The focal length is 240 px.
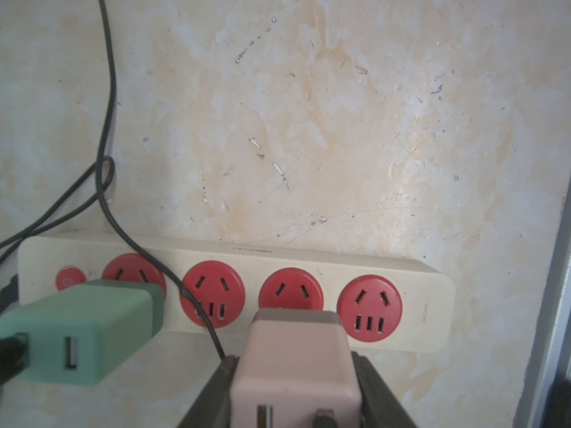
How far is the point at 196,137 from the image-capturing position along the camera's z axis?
156 mm

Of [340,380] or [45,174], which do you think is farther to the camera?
[45,174]

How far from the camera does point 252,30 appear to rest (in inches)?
5.99

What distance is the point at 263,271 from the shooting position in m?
0.14

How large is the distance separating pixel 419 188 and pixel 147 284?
0.17 metres

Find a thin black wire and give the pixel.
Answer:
[182, 293]

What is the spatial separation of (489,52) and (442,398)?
0.717 ft

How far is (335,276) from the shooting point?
13.5 cm

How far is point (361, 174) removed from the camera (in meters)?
0.16

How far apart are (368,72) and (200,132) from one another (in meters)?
0.11

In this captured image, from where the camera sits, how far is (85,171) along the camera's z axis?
0.508ft

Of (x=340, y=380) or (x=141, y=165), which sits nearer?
(x=340, y=380)

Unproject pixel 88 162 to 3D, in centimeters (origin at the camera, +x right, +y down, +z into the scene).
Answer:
(-12.7, -3.1, 15.6)

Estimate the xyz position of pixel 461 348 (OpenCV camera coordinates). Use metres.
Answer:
(0.124, 0.089, 0.163)

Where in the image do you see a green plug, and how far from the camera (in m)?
(81, 333), 0.087 m

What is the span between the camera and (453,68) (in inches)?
6.02

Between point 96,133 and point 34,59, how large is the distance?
5.3 cm

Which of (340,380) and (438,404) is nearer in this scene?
(340,380)

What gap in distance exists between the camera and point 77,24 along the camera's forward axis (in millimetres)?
152

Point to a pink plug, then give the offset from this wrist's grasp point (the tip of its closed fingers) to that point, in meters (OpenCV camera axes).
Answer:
[294, 355], offset (0.002, -0.010, -0.013)
